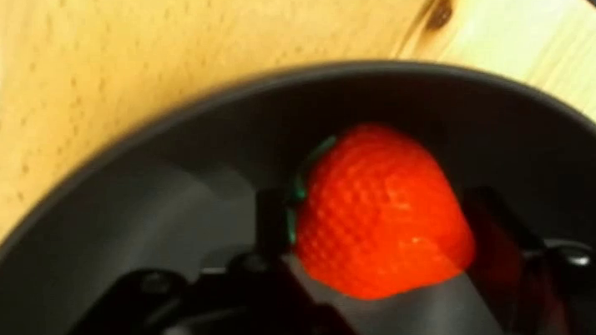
Find the depth of point 354,27. about 16.8 cm
Which one is deeper in the image, point 464,63 or point 416,206? point 464,63
Please verify whether the lens is less than 6.8 cm from point 103,57. Write 1 for yes and 0 for no. 0
Find out if point 170,70 is farther than 27 cm from the camera
Write 1 for yes and 0 for no. 0
Please tell me the depth of point 369,26 as seen from the camera. about 16.9 cm
Find the distance between point 354,27 and point 362,0. about 0.7 cm
